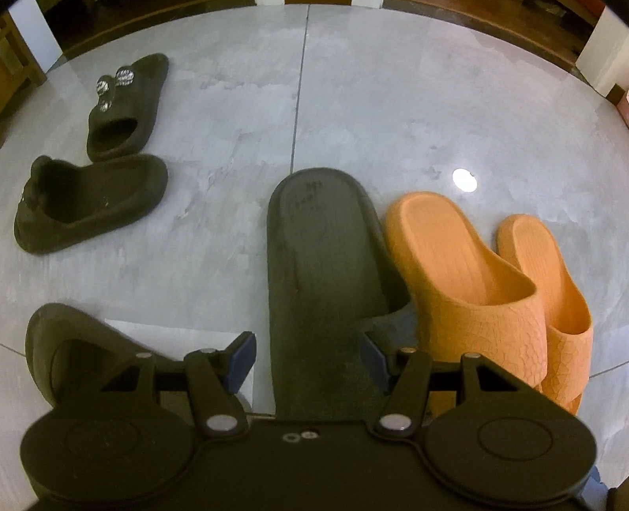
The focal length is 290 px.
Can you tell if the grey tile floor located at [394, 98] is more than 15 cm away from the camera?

yes

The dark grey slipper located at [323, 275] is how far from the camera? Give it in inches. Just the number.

9

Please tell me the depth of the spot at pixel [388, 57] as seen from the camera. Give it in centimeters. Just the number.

39

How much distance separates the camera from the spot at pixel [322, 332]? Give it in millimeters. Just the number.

205

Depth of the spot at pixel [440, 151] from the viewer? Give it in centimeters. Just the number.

31

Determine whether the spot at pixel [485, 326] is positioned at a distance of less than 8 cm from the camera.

no

